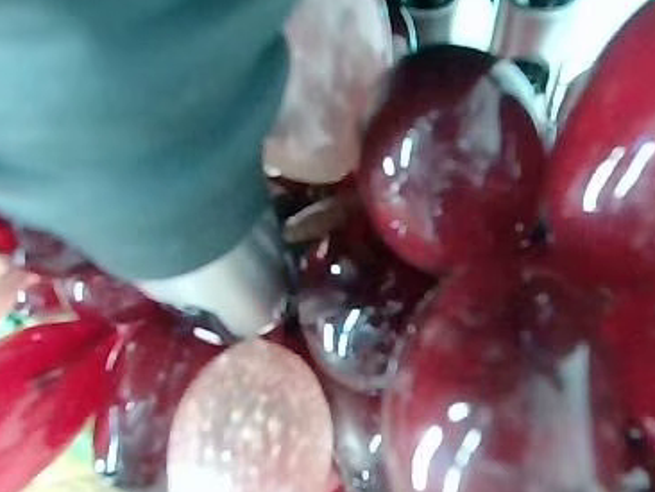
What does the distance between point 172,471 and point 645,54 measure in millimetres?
91

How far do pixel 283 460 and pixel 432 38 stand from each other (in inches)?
3.99

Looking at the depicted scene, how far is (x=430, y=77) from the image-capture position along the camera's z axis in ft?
0.26

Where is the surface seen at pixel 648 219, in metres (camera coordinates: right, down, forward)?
(0.036, -0.003, 0.063)

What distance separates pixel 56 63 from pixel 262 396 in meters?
0.06

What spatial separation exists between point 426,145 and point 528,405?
0.04 m

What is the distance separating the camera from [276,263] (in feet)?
0.28

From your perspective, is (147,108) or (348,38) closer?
(147,108)

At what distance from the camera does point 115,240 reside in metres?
0.06

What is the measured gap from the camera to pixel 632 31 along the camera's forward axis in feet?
0.21

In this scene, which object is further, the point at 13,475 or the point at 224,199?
the point at 13,475

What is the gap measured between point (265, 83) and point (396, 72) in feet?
0.10

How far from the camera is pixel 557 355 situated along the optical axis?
0.07 metres

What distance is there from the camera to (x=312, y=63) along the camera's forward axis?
79mm

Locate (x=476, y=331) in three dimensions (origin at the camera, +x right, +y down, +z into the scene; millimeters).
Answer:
(18, 10, 67)

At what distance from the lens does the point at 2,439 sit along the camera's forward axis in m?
0.10

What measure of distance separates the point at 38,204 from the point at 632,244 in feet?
0.21

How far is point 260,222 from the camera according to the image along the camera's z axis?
0.253 feet

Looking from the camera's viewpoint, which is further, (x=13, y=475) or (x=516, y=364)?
(x=13, y=475)

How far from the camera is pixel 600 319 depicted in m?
0.07

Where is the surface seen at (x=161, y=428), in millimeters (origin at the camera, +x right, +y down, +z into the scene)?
(-30, 34, 105)
